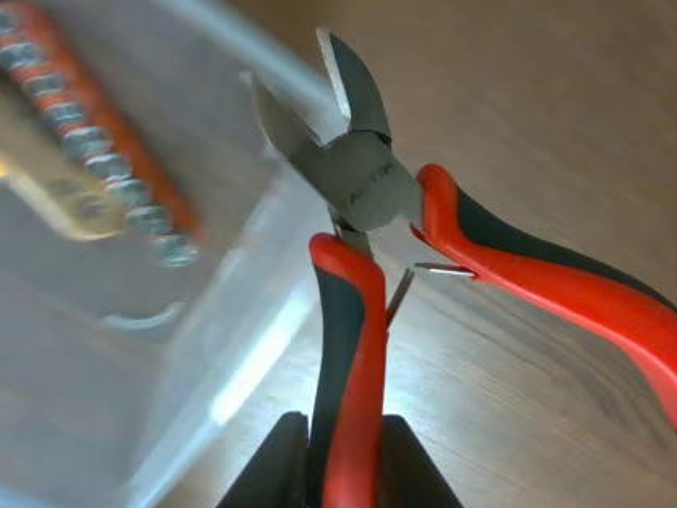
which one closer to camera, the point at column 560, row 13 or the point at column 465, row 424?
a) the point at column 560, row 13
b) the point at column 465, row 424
a)
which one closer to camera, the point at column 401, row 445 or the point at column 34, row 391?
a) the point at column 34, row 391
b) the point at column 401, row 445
b)
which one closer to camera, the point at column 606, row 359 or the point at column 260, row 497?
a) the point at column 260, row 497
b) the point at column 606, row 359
a)
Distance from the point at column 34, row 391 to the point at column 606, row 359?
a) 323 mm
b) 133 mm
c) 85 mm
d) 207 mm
a)
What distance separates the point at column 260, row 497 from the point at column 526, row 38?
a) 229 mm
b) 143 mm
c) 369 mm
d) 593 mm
a)
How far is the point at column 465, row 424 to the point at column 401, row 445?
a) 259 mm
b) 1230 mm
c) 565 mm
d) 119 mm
a)
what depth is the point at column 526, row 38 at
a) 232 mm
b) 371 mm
a)
